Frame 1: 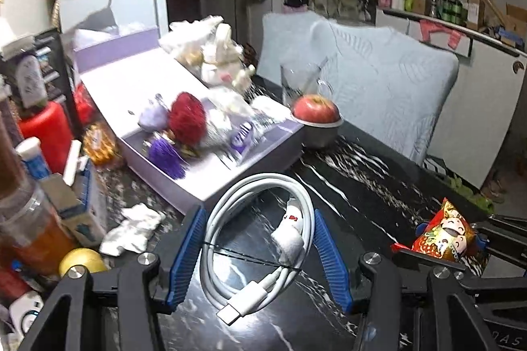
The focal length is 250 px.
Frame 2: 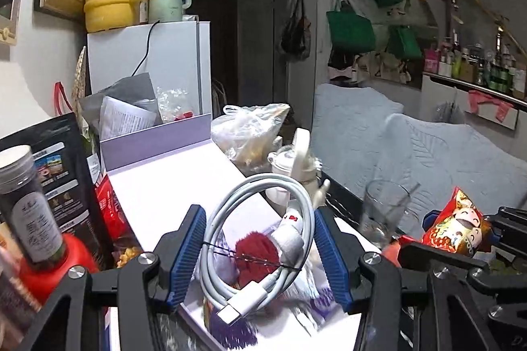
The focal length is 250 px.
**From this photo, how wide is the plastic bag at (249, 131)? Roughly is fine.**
14 cm

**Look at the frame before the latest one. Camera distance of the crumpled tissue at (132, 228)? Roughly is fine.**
27 cm

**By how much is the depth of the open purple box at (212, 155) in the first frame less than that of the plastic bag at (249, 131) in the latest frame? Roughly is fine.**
8 cm

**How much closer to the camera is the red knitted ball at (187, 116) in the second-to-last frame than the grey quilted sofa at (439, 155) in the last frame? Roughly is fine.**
12 cm

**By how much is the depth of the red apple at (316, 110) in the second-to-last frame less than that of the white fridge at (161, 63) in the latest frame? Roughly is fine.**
49 cm

